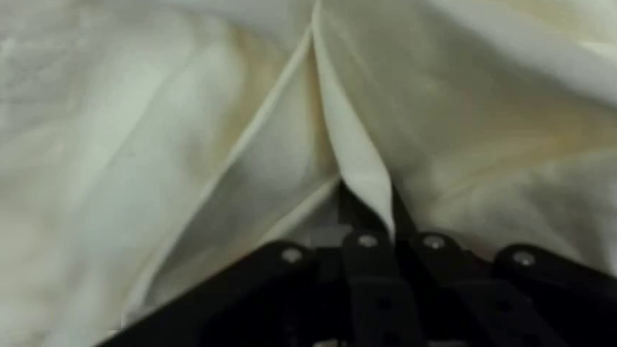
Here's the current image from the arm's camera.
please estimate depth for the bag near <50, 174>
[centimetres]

It's roughly 17 centimetres from the lens.

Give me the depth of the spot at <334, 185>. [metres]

About 0.16 metres.

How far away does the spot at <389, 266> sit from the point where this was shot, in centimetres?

Close to 12 centimetres.

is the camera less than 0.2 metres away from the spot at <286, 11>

yes

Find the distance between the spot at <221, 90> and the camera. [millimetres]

It's 159 millimetres away.

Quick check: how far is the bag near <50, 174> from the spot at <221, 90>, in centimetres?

Around 7 centimetres, point to point.

